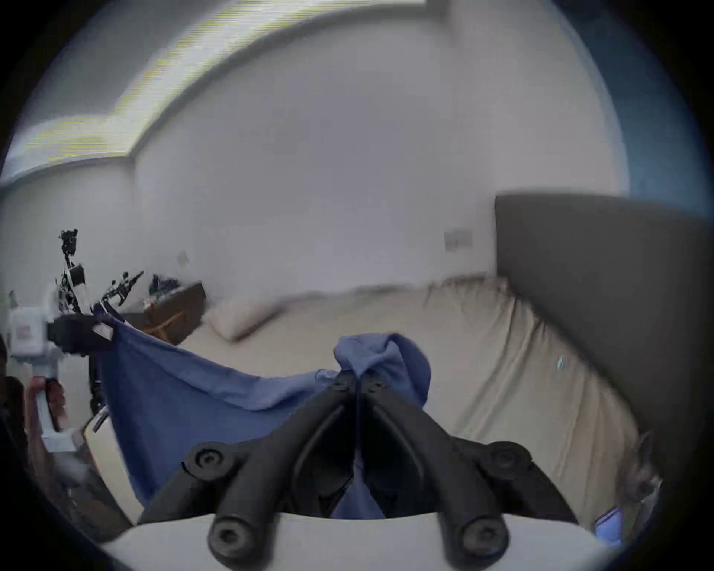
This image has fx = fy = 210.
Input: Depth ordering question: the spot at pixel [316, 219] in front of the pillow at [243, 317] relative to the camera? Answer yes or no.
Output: no
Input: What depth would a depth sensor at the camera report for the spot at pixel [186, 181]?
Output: 124 centimeters
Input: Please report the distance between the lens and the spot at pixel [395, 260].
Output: 125 centimeters
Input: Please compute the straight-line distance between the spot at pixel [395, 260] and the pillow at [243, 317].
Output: 94 centimeters
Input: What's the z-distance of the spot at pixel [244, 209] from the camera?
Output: 127 centimeters
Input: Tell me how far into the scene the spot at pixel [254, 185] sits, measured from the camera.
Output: 120 centimeters
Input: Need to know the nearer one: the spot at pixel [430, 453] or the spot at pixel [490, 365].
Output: the spot at pixel [430, 453]
